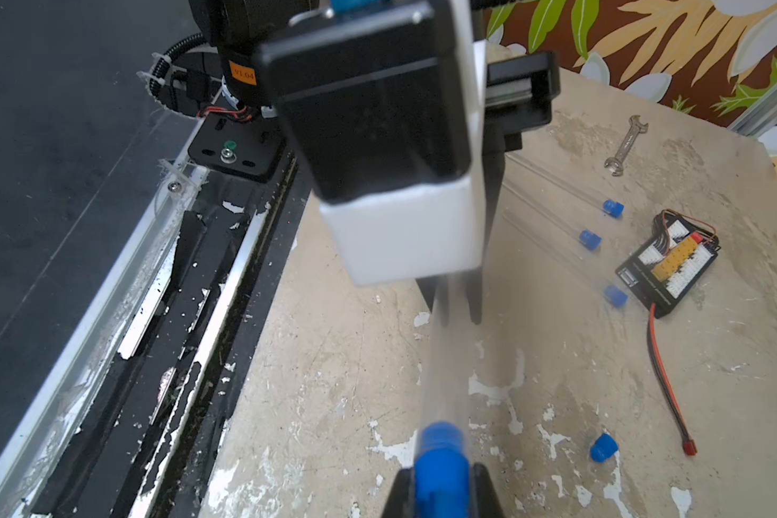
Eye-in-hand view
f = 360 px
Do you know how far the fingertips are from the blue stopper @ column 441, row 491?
0.4in.
